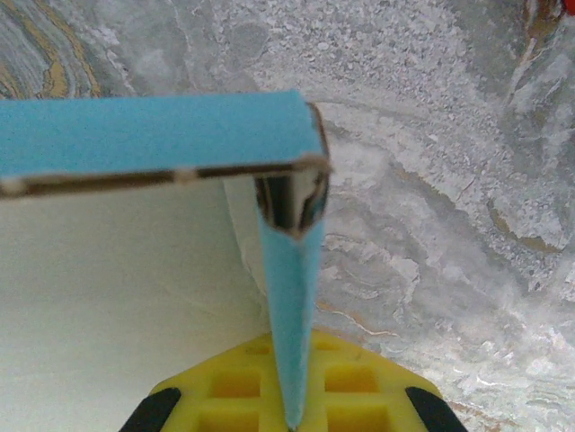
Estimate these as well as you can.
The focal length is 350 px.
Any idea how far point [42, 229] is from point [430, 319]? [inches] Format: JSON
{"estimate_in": 5.3}
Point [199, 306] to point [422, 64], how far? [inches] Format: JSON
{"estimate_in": 4.3}
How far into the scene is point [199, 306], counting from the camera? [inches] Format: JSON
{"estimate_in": 4.5}
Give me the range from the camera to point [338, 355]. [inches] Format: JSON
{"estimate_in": 3.0}
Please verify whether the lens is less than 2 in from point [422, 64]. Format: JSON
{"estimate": false}
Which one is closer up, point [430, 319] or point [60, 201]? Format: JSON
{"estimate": "point [60, 201]"}
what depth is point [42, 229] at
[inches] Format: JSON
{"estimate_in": 4.0}
